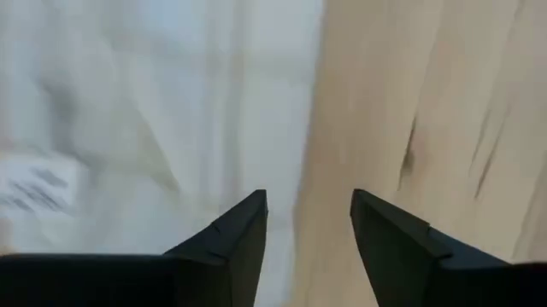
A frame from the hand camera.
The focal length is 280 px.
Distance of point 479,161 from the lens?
0.176 m
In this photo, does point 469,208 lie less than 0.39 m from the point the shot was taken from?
yes
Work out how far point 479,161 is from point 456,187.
0.022 m
